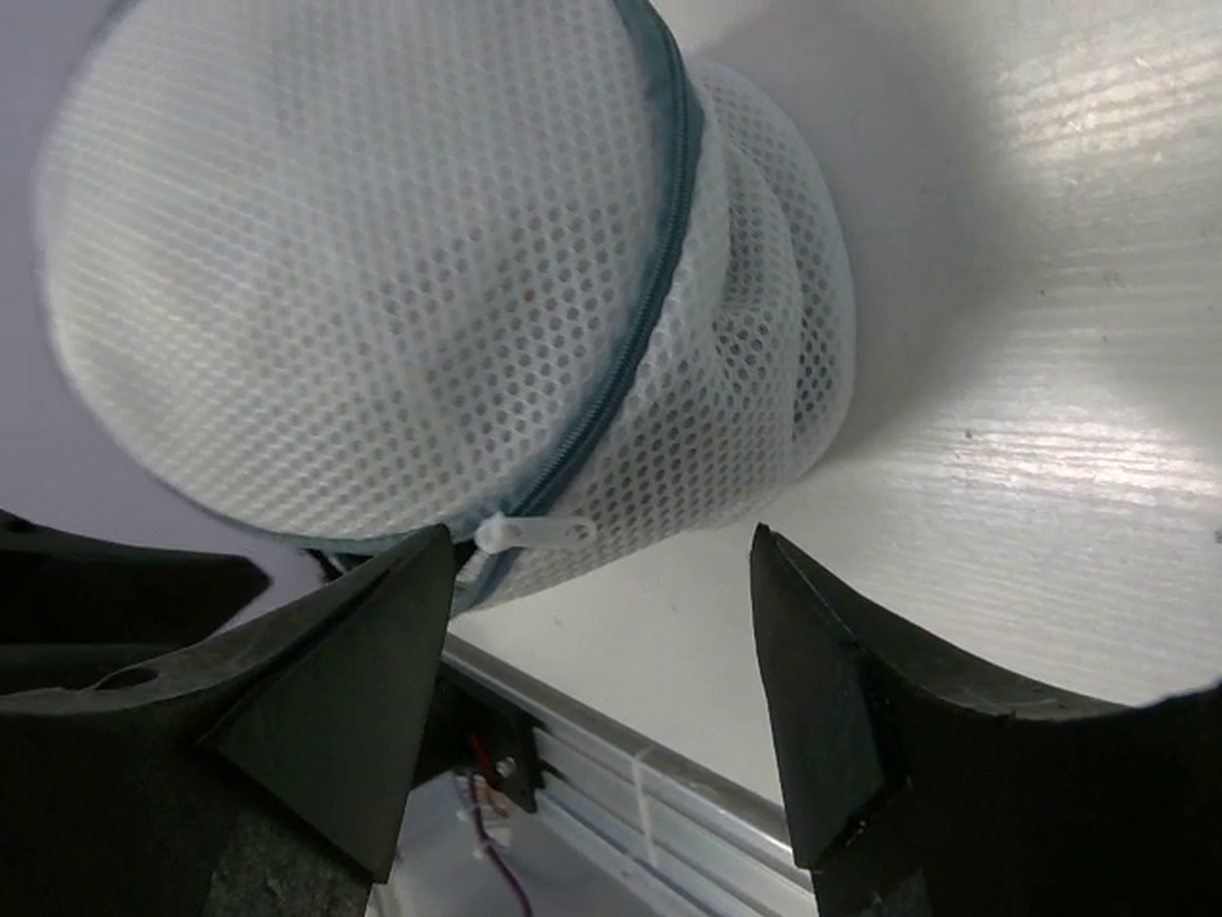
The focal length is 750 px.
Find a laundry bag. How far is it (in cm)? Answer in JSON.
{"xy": [489, 268], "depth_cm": 15.1}
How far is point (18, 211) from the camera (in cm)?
60.0
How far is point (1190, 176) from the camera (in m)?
0.15
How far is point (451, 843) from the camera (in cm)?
63.2
